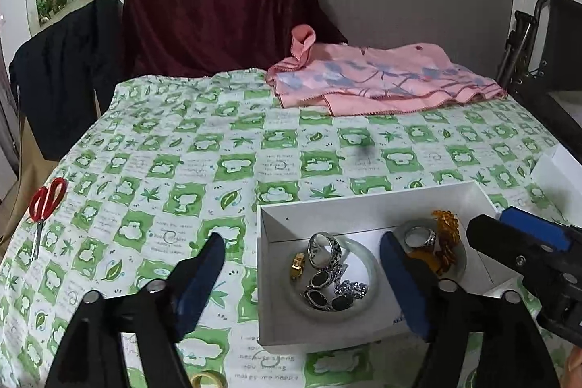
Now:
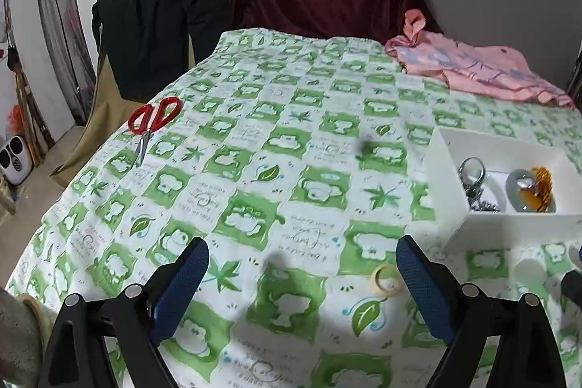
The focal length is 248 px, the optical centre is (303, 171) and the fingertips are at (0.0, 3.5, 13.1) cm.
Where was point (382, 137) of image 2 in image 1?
[224, 211]
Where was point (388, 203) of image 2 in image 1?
[213, 301]
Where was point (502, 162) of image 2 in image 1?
[381, 218]
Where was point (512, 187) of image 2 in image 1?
[394, 253]
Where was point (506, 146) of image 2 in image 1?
[383, 201]
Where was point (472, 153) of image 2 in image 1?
[323, 224]
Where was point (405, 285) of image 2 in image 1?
out of view
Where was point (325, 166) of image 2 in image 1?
[159, 259]
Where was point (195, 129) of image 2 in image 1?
[71, 217]
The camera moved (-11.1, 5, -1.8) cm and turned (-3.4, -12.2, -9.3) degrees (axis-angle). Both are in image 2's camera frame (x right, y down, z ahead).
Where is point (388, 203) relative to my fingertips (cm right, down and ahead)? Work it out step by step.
In image 1: (213, 301)
Lens distortion: too large to triangulate
Estimated depth ≈ 18.5 cm
Right of the camera ≈ 6.7 cm
Down from the camera ≈ 2.5 cm
Offset = (right, down, depth) - fingertips = (6.7, 2.5, 18.5) - (0.0, 3.5, 13.1) = (6.7, -1.0, 5.4) cm
Would the fingertips close on that exact spot? no
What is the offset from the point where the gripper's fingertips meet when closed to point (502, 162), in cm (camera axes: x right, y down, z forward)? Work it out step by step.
In image 1: (381, 218)
Lens distortion: too large to triangulate
Estimated depth ≈ 19.3 cm
Right of the camera ≈ 20.3 cm
Down from the camera ≈ -0.9 cm
Offset = (right, down, depth) - fingertips = (20.3, -0.9, 19.3) - (0.0, 3.5, 13.1) = (20.3, -4.4, 6.2) cm
Would the fingertips close on that exact spot? no
